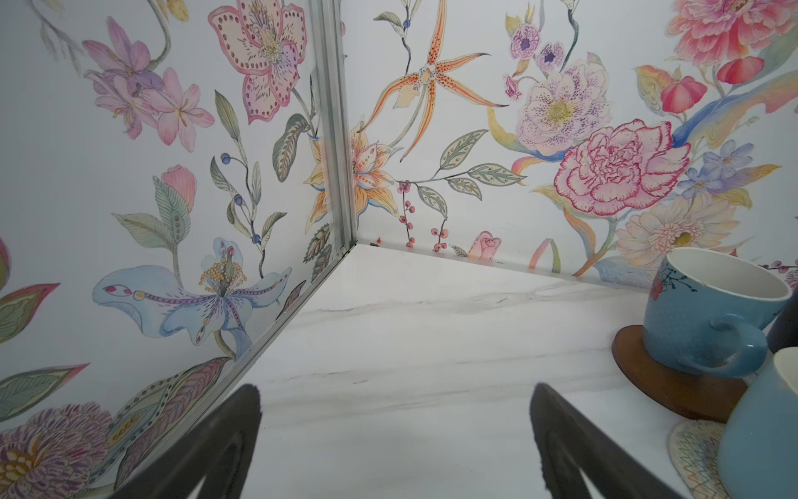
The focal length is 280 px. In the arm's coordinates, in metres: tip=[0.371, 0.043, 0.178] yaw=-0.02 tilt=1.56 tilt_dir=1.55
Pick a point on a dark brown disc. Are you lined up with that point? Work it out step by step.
Dark brown disc: pixel (661, 385)
Going straight down, the gripper lands: below the image
Error right in the image: about 0.264 m
Error up in the image: about 0.125 m
Image right, in the arm's axes = (cos(yaw), sin(yaw)) = (cos(-0.02), sin(-0.02)) = (1.000, -0.020)
Image up, in the arm's axes = (-sin(yaw), cos(yaw)) = (0.020, 1.000)
Move = error right * image right + error up * image up = 0.264 * (1.000, -0.020) + 0.125 * (0.020, 1.000) = (0.267, 0.120) m
New position = tip + move = (0.371, 0.043) + (0.267, 0.120) = (0.638, 0.163) m
Distance to move = sqrt(0.267^2 + 0.120^2) = 0.293 m
Lined up (within 0.02 m)? 0.293 >= 0.02, so no
